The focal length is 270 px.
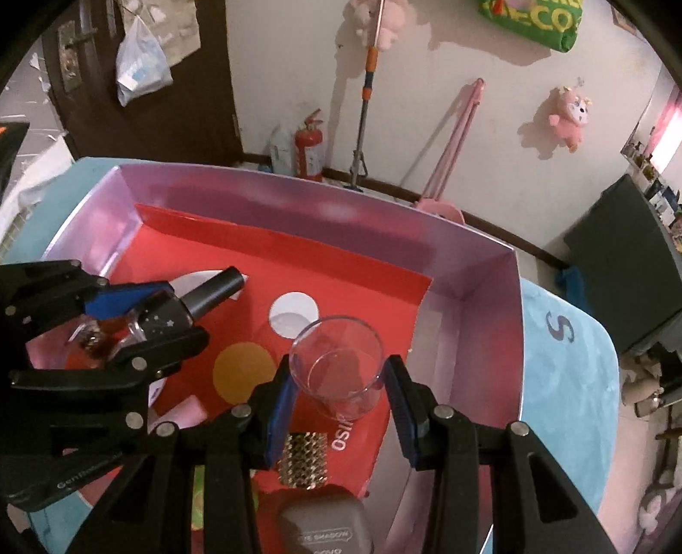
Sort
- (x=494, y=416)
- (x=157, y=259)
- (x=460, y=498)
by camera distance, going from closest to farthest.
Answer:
(x=460, y=498)
(x=494, y=416)
(x=157, y=259)

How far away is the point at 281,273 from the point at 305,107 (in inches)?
44.48

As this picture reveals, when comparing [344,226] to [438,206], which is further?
[438,206]

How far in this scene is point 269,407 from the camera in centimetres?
7.7

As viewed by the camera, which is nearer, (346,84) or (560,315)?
(560,315)

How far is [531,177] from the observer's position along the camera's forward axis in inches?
34.13

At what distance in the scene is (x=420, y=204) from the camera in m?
1.10

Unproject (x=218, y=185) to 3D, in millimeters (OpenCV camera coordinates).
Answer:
(-80, -61, 153)

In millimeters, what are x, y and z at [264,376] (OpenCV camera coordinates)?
(-41, 53, 131)

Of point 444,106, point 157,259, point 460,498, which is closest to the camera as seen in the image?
point 460,498

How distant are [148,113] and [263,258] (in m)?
0.96

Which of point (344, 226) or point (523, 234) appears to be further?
point (523, 234)

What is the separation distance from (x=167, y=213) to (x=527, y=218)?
1376 millimetres

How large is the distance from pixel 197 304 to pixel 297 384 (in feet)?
0.25

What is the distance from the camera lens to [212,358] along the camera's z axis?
14.8cm

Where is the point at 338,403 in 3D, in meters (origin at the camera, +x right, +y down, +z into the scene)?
(-0.001, 0.050, 0.097)

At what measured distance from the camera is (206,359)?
0.15 metres

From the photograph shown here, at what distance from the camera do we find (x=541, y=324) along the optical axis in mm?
179

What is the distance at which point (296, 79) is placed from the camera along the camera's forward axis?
88.8cm

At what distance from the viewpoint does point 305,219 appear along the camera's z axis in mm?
158

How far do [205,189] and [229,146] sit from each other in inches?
51.72

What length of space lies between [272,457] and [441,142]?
115.5cm

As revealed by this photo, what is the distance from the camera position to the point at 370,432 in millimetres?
130
